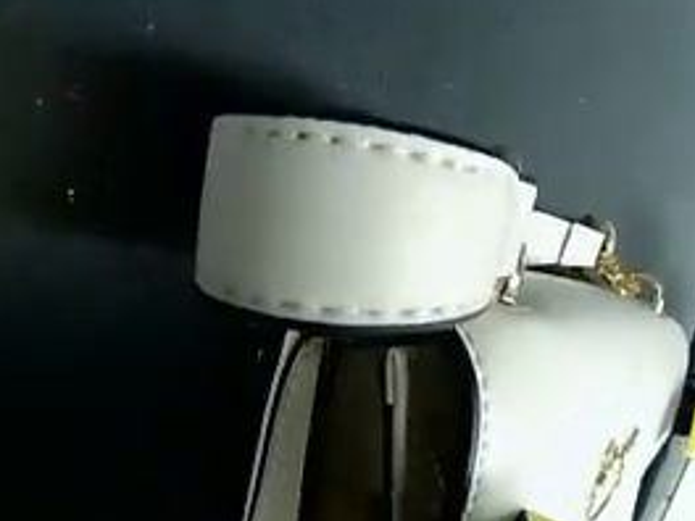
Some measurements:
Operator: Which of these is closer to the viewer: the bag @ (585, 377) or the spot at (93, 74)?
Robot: spot at (93, 74)
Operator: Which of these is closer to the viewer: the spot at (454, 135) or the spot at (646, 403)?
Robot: spot at (454, 135)
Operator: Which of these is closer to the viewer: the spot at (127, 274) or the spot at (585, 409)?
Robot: spot at (127, 274)
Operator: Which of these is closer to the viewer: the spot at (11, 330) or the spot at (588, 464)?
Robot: spot at (11, 330)
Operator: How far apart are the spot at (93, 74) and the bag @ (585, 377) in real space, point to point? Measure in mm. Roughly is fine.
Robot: 122
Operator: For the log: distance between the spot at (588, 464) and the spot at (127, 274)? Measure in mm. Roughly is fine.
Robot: 124
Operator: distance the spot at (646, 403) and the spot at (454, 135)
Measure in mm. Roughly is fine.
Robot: 116
